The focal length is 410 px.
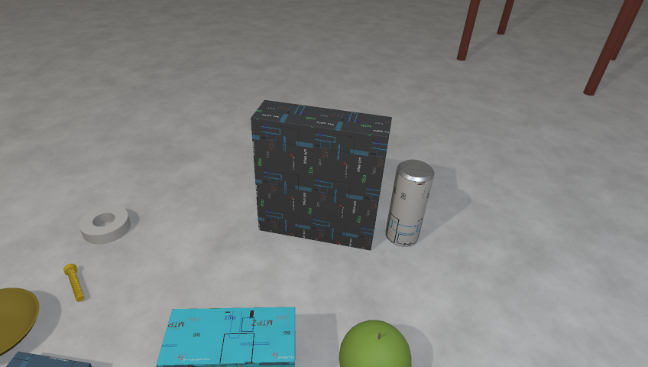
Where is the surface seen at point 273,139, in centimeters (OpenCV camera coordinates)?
(-6.7, -5.9, 55.3)

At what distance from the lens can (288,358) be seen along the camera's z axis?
0.412m

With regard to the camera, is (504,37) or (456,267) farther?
(504,37)

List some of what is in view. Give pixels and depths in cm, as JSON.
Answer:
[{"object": "bolt", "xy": [74, 281], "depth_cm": 55.2}, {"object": "box", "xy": [229, 338], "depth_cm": 42.7}]

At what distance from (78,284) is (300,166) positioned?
33.6 centimetres

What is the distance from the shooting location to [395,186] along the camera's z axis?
0.598m

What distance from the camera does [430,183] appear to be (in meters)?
0.579

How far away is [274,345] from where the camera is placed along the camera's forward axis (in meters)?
0.422

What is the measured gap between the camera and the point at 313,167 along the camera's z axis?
56.6 centimetres

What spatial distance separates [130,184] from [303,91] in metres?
0.519

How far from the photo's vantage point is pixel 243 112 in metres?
0.984

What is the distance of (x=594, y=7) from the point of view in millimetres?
2005

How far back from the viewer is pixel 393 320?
21.19 inches

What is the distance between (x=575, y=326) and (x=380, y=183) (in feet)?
1.044

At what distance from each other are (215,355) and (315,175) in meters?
0.263

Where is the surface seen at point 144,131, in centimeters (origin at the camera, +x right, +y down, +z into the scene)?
(-39.0, -11.4, 89.4)

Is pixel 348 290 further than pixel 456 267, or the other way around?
pixel 456 267

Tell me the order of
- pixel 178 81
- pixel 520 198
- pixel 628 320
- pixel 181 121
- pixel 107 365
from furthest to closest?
pixel 178 81
pixel 181 121
pixel 520 198
pixel 628 320
pixel 107 365
